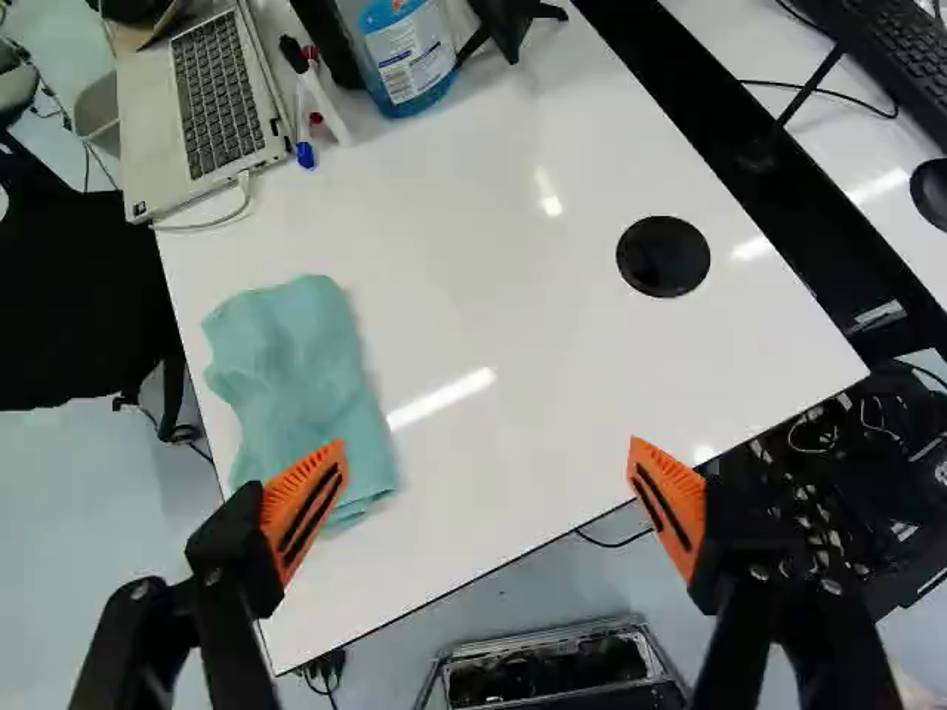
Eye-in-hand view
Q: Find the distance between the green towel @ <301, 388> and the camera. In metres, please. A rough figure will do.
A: 0.32 m
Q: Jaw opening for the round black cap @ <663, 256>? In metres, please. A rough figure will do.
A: 0.09 m
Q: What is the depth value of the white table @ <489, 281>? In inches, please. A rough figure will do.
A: 14 in
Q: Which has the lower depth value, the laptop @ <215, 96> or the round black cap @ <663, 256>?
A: the round black cap
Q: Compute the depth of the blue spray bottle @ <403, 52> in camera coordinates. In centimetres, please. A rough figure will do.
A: 35 cm
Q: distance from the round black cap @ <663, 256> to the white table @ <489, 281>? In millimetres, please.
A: 173 mm
